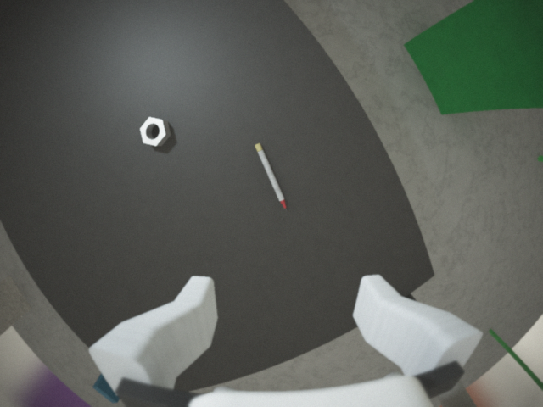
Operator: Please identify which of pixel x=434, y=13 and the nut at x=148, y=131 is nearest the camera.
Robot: the nut at x=148, y=131
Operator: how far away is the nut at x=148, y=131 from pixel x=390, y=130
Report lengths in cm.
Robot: 128.2 cm
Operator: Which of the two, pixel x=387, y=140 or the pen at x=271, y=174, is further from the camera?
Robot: pixel x=387, y=140
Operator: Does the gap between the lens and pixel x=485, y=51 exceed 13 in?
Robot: yes
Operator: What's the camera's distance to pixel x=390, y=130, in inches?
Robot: 47.6 in
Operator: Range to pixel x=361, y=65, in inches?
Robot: 44.1 in
